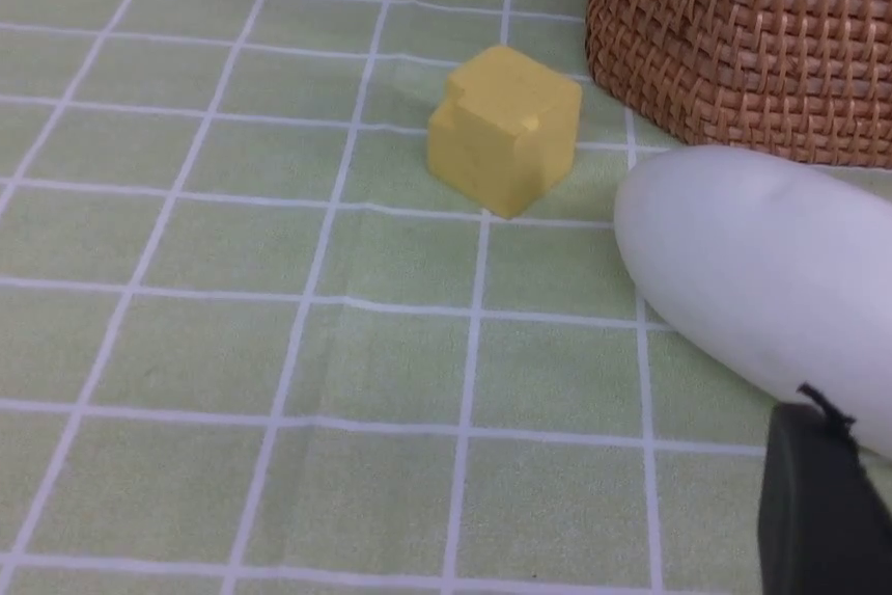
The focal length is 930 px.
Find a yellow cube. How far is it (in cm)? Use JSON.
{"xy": [502, 126], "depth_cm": 26.6}
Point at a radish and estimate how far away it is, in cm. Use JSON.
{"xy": [820, 287], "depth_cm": 21.5}
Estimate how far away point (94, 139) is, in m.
0.30
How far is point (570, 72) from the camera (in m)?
0.35
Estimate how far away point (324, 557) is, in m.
0.21
